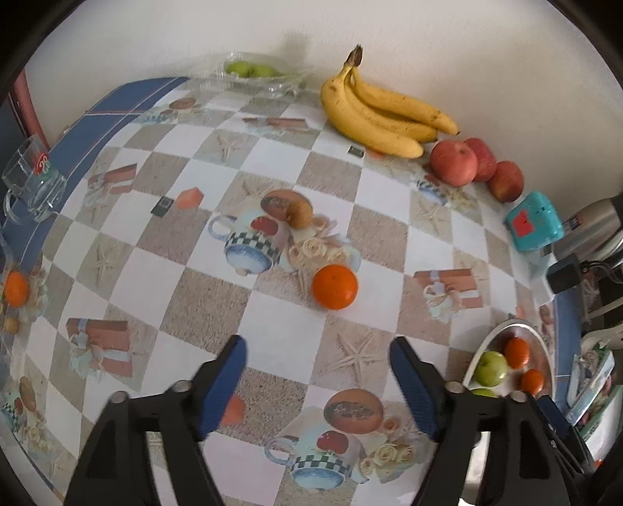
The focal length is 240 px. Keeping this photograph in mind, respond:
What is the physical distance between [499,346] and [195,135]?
0.462 m

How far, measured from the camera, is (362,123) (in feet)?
0.876

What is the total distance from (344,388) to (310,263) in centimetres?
11.2

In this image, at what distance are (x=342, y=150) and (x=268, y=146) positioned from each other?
93mm

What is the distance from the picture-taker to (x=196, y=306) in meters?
0.181

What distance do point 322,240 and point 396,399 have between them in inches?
6.35

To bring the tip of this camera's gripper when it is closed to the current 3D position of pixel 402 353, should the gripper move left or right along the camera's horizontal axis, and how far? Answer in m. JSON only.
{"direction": "right", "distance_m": 0.036}

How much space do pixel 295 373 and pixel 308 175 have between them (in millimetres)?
201

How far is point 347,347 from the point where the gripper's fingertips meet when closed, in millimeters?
73

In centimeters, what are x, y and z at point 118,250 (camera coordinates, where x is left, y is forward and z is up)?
(20.0, 18.1, 2.4)

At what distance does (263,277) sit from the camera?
202 millimetres

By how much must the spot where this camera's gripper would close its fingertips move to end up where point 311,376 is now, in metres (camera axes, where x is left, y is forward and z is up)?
(0.003, 0.048, -0.047)

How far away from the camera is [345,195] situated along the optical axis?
0.814 feet

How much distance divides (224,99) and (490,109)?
18.25 inches

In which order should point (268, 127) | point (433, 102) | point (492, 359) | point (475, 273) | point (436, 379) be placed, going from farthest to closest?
point (433, 102), point (268, 127), point (475, 273), point (492, 359), point (436, 379)

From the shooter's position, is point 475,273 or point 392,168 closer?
point 475,273

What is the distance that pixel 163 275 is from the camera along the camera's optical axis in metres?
0.184

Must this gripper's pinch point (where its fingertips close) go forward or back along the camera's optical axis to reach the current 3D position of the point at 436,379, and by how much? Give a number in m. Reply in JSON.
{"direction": "back", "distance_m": 0.059}

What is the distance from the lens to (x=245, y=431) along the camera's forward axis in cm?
15.1

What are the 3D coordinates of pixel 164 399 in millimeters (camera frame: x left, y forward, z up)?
(50, 60, -42)

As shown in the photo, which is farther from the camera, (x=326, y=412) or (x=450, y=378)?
(x=450, y=378)

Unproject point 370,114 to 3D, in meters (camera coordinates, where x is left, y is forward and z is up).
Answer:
(-0.079, 0.284, 0.231)

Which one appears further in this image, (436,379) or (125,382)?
(125,382)

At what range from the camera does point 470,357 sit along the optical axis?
208 millimetres

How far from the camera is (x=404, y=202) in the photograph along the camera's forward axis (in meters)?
0.262

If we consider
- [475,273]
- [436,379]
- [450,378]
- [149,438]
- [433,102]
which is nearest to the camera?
[436,379]

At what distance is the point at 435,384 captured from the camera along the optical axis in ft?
0.228
